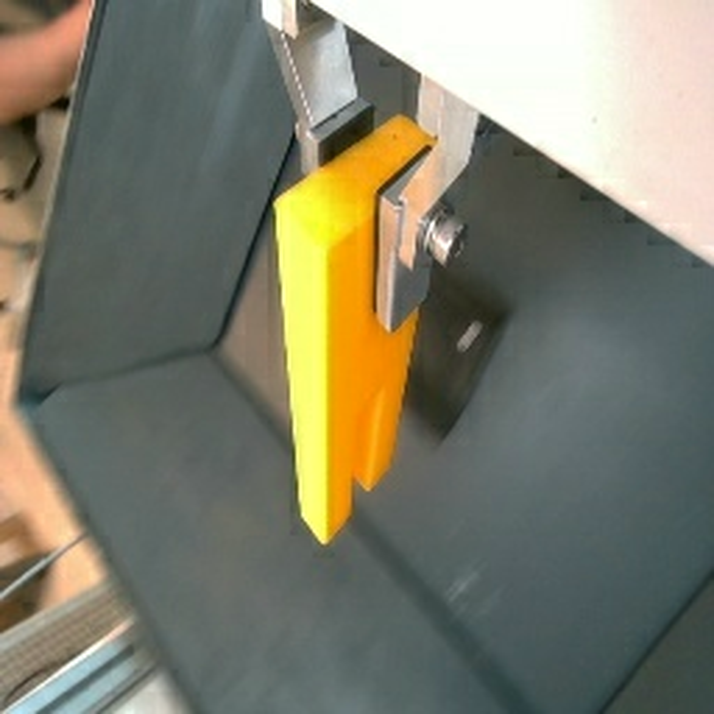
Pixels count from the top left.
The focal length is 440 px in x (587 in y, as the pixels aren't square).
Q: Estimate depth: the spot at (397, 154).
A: 0.130 metres.
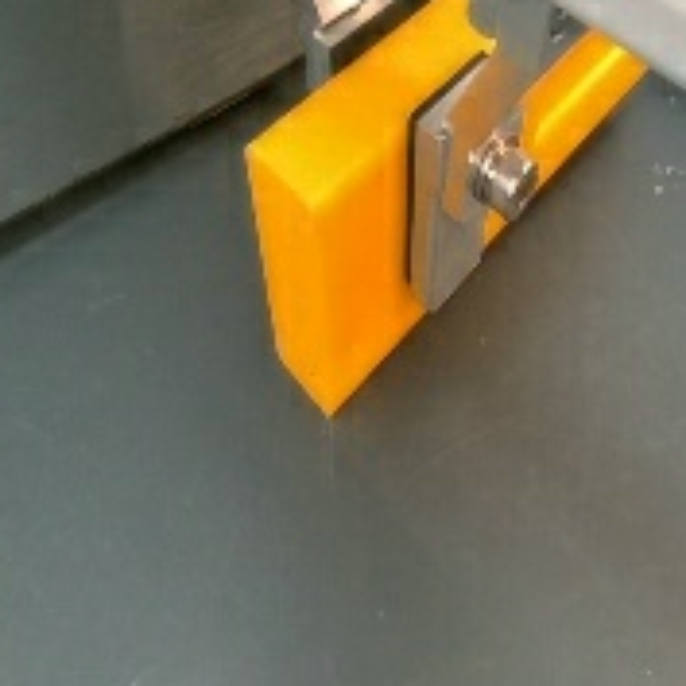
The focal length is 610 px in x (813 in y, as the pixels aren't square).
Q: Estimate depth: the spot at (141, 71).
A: 0.183 metres.
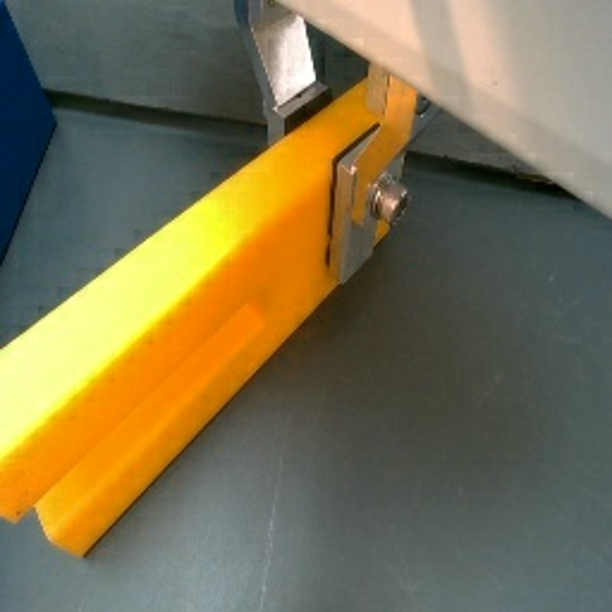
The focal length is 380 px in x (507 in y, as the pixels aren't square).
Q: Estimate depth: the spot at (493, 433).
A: 0.131 metres.
